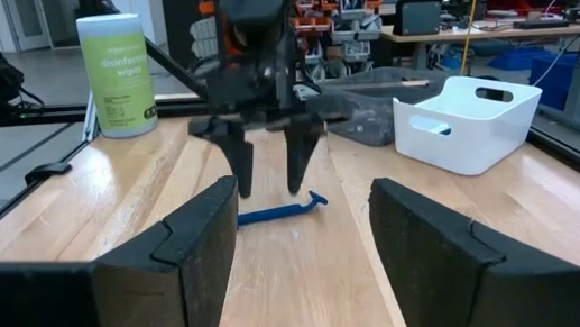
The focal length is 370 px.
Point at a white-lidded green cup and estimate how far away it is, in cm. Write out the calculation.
Pixel: (109, 32)
Edge pixels: (107, 16), (132, 135)
Span in pixels = √((132 - 107)² + (135 - 16)²) = 122 px
True span ≈ 20.6 cm
Depth = focal length · true span / span in pixels = 370 · 20.6 / 122 = 62.5 cm
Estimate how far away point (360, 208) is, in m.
0.42
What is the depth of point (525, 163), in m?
0.48
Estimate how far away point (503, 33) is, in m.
2.23
